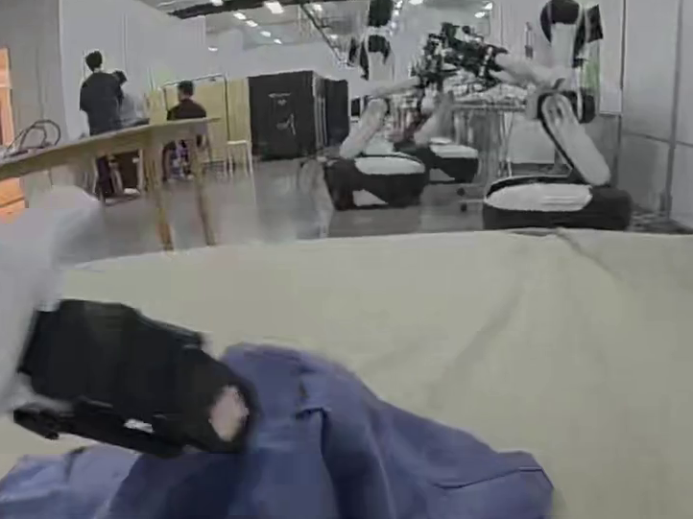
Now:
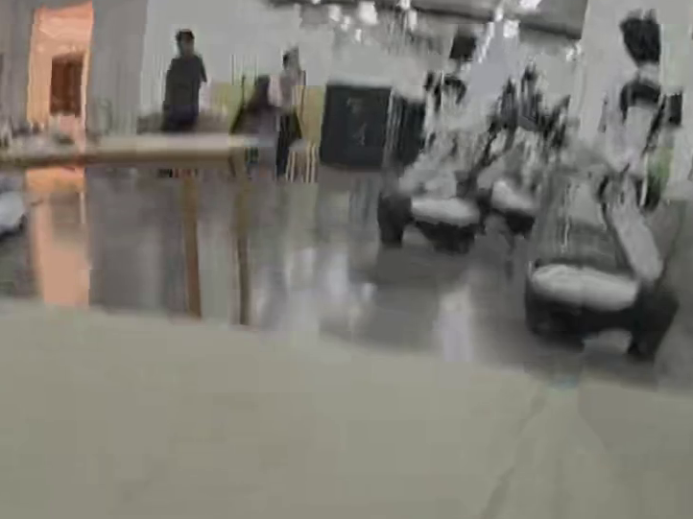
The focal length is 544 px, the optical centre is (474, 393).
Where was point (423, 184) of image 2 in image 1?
[363, 150]
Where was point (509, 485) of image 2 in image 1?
[522, 287]
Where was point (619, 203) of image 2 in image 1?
[558, 119]
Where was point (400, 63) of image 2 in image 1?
[315, 49]
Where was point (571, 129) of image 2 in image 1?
[500, 57]
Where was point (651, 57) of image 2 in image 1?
out of view
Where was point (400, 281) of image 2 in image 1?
[361, 238]
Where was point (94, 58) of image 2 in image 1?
[13, 100]
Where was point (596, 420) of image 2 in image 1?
[583, 250]
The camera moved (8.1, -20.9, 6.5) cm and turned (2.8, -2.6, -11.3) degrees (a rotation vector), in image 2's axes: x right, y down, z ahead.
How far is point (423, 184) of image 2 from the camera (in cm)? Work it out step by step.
In image 1: (363, 150)
Lens distortion: too large to triangulate
Depth ≈ 364.4 cm
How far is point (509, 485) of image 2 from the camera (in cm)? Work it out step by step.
In image 1: (522, 287)
Lens distortion: small
Corrected for the turn = (522, 287) rotated by (-2.8, 2.6, 11.3) degrees = (564, 327)
Parallax in y = 327 − 485 = -158 px
Pixels from centre = 327 − 393 = -66 px
Depth = (focal length × move down − pixels from centre × move ahead) ÷ parallax = (544 × (-20.9) − (-66) × 6.5) ÷ (-158) = (-11369.6 − (-429)) ÷ (-158) = -10940.6 ÷ (-158) = 69.2 cm
